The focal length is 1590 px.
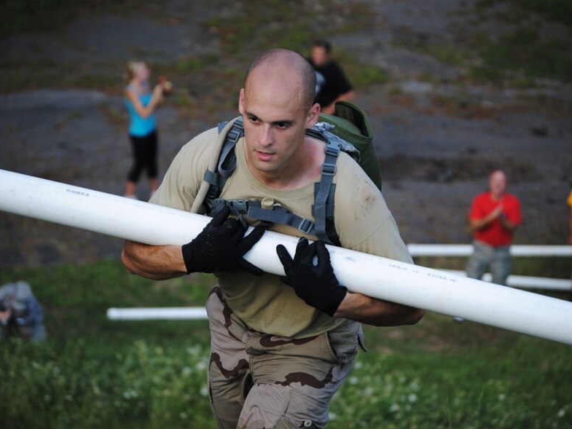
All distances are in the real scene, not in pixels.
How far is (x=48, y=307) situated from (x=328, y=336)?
9947 mm

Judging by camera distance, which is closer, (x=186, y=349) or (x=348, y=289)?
(x=348, y=289)

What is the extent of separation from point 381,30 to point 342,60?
302cm

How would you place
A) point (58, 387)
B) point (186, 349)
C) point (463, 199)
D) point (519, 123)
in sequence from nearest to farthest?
point (58, 387) < point (186, 349) < point (463, 199) < point (519, 123)

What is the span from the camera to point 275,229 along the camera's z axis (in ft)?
22.4

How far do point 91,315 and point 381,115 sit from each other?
36.9ft

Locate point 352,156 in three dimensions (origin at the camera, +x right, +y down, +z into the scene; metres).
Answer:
(0.29, -0.26, 7.06)

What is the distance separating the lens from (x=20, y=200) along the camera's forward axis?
6.66 m

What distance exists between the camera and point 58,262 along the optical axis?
61.1 ft

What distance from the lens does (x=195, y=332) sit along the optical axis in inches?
649

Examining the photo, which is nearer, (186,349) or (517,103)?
(186,349)

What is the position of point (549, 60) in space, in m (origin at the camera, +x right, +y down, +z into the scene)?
(5.26, -3.08, 31.67)

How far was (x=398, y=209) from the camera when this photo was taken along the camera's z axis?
70.0 feet

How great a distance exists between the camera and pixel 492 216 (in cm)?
1606

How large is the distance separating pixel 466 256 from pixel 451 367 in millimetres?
4545

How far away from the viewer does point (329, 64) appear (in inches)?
832

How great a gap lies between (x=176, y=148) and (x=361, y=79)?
5.83 metres

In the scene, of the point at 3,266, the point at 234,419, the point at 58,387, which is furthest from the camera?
the point at 3,266

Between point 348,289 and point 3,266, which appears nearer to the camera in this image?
point 348,289

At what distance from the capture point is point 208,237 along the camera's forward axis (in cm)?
635

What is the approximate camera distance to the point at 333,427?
11937 mm

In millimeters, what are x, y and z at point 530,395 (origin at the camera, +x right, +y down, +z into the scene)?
(2054, 1516, 13338)

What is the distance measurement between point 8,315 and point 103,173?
8345mm
